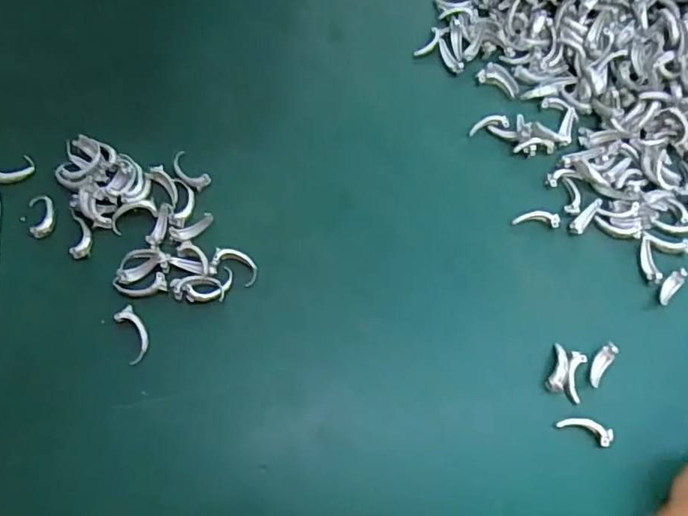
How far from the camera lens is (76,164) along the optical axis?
0.818 feet

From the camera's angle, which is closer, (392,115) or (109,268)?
(109,268)

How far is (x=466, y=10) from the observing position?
11.90 inches

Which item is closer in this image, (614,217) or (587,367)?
(587,367)

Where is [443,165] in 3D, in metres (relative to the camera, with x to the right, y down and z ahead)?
(0.047, -0.044, 0.275)

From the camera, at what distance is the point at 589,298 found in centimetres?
25.5

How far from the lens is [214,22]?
28.8cm

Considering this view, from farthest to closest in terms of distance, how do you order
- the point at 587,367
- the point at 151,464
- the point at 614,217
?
the point at 614,217 > the point at 587,367 > the point at 151,464

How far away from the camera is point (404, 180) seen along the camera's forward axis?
26.9cm

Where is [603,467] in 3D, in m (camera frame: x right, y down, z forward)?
(0.099, 0.081, 0.227)

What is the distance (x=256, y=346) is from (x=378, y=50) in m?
0.165

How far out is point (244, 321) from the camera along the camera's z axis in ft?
0.777

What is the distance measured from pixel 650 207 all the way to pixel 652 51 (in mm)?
76

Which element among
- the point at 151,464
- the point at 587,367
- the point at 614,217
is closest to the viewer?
the point at 151,464

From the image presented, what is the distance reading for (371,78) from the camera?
0.288 m

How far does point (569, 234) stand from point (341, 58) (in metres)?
0.139

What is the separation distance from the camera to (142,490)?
215 millimetres

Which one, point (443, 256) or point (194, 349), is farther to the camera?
point (443, 256)

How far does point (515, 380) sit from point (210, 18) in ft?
0.746

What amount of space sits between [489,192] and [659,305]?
0.282 feet

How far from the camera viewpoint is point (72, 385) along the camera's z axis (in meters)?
0.220

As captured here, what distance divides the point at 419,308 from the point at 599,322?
7.6 centimetres

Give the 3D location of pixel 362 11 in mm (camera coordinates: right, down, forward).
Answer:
(10, -131, 303)
